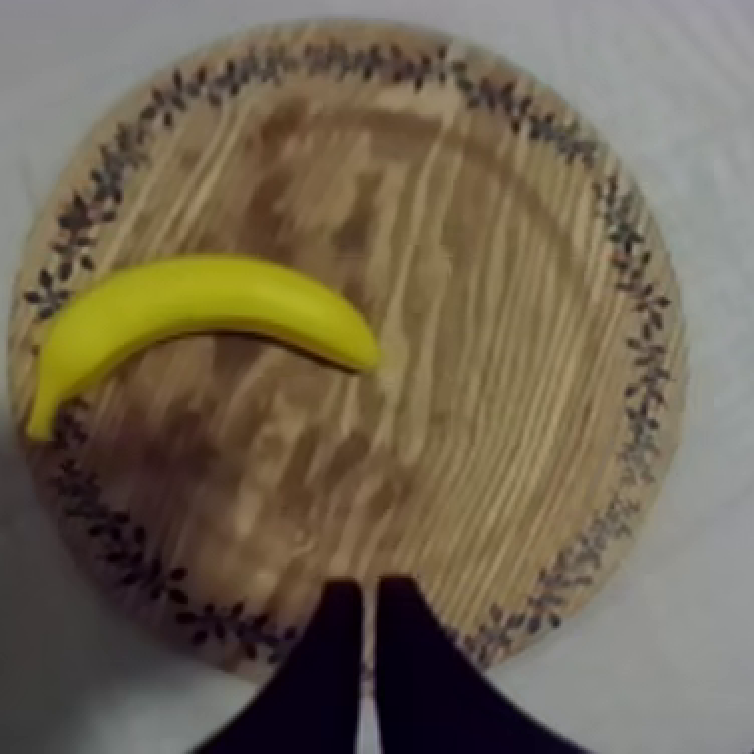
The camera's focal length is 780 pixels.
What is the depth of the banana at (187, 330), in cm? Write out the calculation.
True size ≈ 12.6 cm
Edges: (38, 364), (341, 297)
Size in pixels = √((341 − 38)² + (364 − 297)²) = 310 px
Distance = focal length × true size ÷ size in pixels = 780 × 12.6 ÷ 310 = 31.7 cm
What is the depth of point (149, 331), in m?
0.30
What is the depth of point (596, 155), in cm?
33.1
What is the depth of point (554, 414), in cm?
33.6
